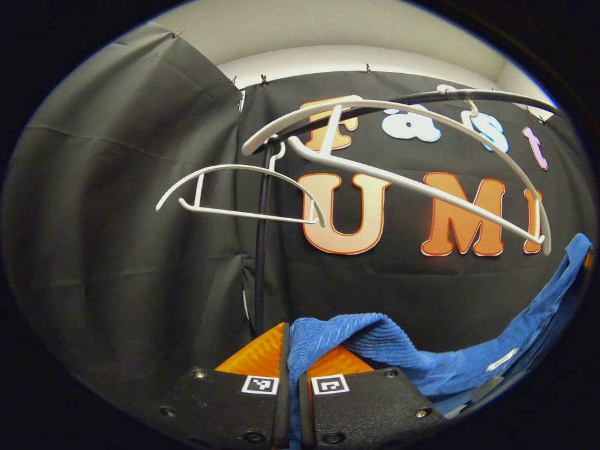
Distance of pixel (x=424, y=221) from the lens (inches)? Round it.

approximately 22 in

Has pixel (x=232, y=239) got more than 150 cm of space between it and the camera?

no

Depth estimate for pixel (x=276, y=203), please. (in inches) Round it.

approximately 30 in

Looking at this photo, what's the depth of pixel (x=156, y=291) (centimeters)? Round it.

approximately 44 cm

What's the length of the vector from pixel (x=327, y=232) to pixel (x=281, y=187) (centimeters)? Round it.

approximately 27 cm

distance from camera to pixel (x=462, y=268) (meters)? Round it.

approximately 0.50 m

